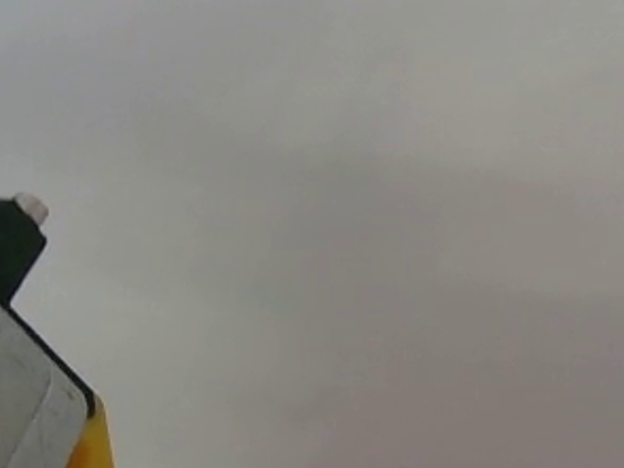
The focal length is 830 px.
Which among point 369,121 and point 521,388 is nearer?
point 521,388

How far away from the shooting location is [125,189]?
412mm

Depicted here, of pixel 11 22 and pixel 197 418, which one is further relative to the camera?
pixel 11 22

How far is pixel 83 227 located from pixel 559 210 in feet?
0.780

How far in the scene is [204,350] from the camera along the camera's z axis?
1.057ft

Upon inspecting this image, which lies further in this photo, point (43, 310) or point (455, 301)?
point (43, 310)

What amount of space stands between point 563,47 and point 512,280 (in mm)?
102

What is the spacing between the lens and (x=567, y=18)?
0.315 metres

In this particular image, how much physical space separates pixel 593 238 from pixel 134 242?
0.212 metres

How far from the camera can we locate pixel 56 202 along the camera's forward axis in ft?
1.436

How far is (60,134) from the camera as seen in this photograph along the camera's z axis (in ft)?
1.559

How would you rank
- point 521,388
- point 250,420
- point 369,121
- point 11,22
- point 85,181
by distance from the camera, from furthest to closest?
1. point 11,22
2. point 85,181
3. point 369,121
4. point 250,420
5. point 521,388

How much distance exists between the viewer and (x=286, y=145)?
36.5cm

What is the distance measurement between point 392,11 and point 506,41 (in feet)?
0.228

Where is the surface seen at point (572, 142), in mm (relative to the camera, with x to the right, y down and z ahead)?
(91, -32, 280)

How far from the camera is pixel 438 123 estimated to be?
1.056 ft

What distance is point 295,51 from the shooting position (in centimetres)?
40.0

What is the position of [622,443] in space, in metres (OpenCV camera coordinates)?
(0.085, 0.057, 0.213)

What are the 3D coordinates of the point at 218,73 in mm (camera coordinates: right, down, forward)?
(-44, -79, 426)

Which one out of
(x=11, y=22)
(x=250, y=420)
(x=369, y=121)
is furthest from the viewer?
(x=11, y=22)

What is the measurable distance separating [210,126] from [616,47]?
0.193 meters

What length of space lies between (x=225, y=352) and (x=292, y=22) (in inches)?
7.08

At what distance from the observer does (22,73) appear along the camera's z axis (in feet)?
1.782
